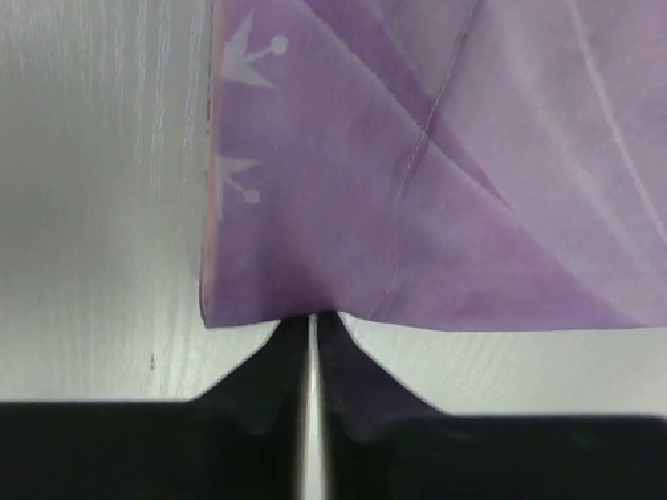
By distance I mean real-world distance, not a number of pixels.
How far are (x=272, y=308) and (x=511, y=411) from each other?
0.112 metres

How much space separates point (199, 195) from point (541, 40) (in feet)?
0.260

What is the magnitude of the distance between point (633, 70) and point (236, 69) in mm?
85

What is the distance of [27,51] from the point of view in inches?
3.63

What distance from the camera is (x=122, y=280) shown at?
0.128 metres

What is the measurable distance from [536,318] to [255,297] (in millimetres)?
86

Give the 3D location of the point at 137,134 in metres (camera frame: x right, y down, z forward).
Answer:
(-0.041, -0.024, 0.106)

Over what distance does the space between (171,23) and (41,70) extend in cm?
2.7

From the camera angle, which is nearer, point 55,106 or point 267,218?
point 55,106

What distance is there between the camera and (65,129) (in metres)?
0.102

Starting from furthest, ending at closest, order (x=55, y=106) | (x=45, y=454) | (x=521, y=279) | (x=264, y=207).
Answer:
1. (x=521, y=279)
2. (x=264, y=207)
3. (x=55, y=106)
4. (x=45, y=454)

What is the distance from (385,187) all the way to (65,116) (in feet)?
0.232

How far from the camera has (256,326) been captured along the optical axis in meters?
0.146

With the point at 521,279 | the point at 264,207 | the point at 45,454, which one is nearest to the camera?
the point at 45,454

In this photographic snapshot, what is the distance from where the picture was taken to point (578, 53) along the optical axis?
109 mm

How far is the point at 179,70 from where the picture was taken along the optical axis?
0.099 metres

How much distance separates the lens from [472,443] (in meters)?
0.033

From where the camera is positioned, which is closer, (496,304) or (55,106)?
(55,106)

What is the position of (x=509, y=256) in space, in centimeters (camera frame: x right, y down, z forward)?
(4.8, 0.2, 14.3)

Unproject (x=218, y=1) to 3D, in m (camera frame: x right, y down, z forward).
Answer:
(-0.021, -0.045, 0.093)

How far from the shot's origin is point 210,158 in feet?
0.364

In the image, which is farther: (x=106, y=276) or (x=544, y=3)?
(x=106, y=276)

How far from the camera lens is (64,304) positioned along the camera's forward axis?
13.0 centimetres
